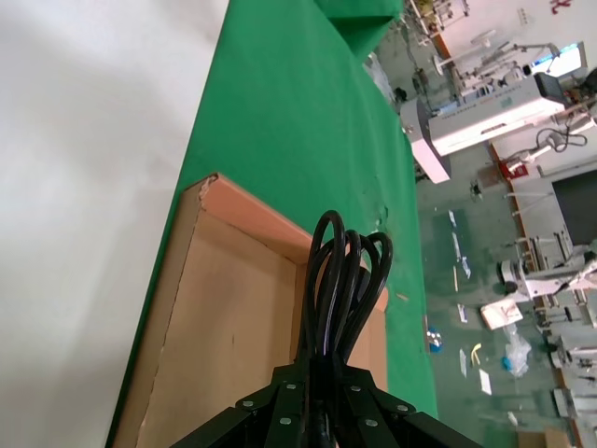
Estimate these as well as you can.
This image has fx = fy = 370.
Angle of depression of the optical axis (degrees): 35
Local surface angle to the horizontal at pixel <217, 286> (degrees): 2
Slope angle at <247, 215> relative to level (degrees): 87
